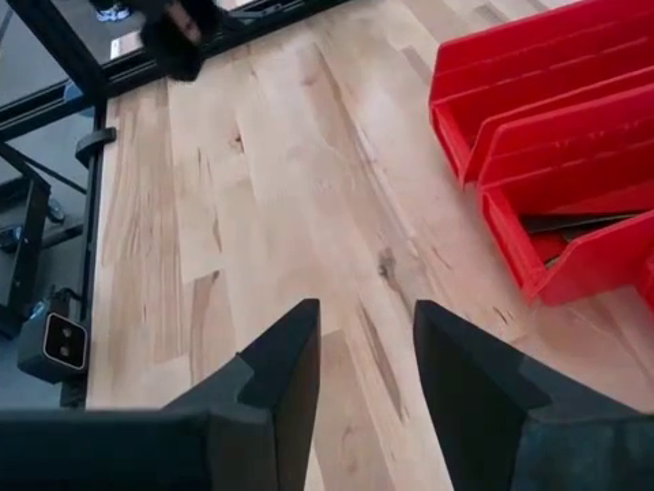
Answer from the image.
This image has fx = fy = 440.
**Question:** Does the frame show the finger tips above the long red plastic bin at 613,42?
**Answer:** no

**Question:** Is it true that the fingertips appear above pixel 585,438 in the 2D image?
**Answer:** yes

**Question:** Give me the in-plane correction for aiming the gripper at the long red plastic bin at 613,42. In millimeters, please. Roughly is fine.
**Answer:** right: 230 mm, up: 84 mm

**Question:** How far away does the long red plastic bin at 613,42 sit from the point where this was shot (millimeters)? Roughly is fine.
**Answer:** ~371 mm

